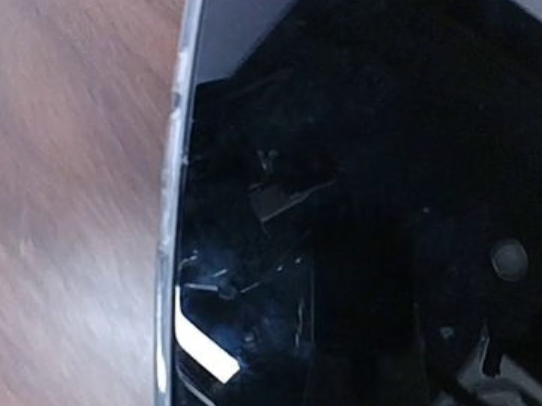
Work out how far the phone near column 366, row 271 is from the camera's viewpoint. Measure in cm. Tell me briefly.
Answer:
The z-distance from the camera to the phone near column 366, row 271 is 8 cm.
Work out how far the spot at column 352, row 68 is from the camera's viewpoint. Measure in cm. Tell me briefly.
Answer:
The z-distance from the camera to the spot at column 352, row 68 is 9 cm.
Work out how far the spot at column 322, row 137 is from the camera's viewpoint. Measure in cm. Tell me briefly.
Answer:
The z-distance from the camera to the spot at column 322, row 137 is 9 cm.
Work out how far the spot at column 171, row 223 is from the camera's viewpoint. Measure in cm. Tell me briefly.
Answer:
The z-distance from the camera to the spot at column 171, row 223 is 9 cm.
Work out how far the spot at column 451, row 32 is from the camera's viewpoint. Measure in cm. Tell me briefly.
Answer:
The z-distance from the camera to the spot at column 451, row 32 is 9 cm.
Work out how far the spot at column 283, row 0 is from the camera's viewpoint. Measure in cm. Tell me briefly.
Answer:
The z-distance from the camera to the spot at column 283, row 0 is 9 cm.
